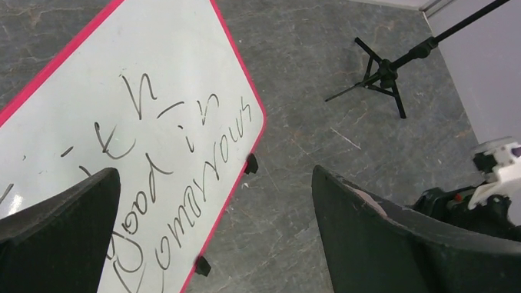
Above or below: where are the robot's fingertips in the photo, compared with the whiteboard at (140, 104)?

below

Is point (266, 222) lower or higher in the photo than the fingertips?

lower

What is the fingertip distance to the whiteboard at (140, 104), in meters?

0.177

